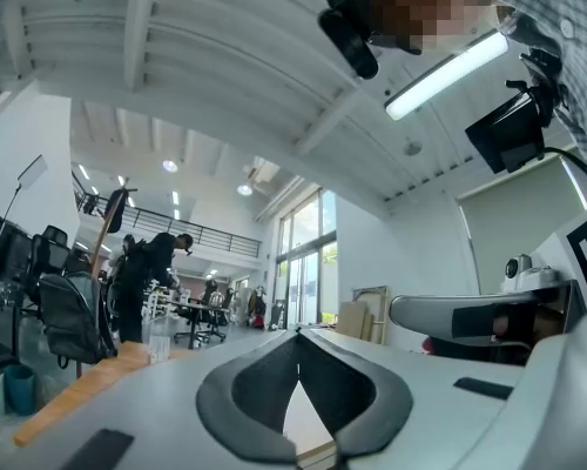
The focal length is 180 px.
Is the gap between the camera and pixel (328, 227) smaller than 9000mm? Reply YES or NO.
YES.
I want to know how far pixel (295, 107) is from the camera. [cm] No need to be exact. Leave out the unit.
161
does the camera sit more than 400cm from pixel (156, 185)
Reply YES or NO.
YES.
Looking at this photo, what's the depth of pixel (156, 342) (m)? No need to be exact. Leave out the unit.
0.60
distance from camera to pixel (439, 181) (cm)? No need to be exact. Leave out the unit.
218
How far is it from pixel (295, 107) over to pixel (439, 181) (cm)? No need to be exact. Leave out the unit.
229
